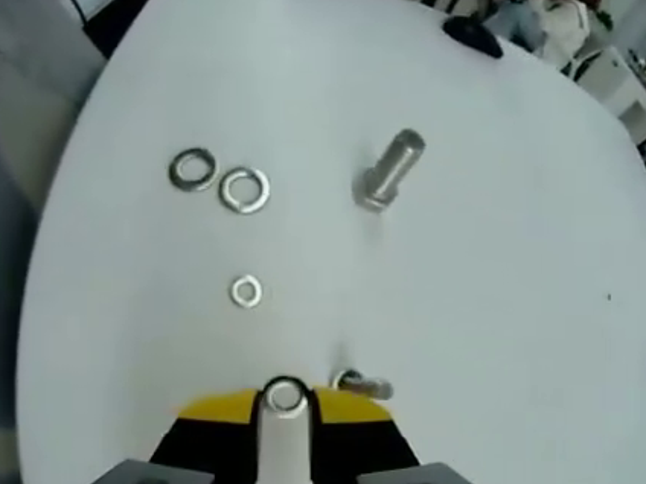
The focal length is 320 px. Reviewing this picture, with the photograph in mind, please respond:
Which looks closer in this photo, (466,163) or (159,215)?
(159,215)

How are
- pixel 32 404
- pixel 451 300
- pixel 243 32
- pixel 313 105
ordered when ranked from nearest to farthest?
pixel 32 404
pixel 451 300
pixel 313 105
pixel 243 32

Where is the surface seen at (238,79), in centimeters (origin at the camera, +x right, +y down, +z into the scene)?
(-6.9, -14.1, 24.8)

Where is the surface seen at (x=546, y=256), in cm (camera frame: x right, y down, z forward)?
(22.2, 1.3, 26.3)

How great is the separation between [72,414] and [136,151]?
0.621 ft

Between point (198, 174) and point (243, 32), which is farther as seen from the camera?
point (243, 32)

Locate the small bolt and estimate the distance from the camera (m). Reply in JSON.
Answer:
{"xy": [366, 384], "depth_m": 0.143}

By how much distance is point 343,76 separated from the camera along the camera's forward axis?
27.7 cm

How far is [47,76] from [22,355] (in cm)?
23.2

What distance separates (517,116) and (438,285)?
28.3 centimetres

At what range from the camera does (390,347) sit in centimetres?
19.6

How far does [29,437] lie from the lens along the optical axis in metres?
0.112

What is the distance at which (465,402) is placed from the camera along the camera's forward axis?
194mm

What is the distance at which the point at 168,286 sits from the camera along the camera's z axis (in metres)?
0.175

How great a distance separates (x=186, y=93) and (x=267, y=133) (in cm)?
8.1

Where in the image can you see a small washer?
[284, 398]

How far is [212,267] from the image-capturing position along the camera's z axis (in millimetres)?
187

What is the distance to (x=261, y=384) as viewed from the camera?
0.555ft

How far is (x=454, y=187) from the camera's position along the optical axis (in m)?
0.258
